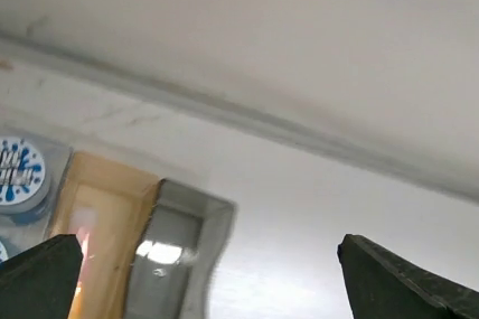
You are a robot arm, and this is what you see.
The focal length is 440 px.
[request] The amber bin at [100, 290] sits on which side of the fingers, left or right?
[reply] left
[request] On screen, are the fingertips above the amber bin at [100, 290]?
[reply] yes
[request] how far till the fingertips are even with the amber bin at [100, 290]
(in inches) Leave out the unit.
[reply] 4.4
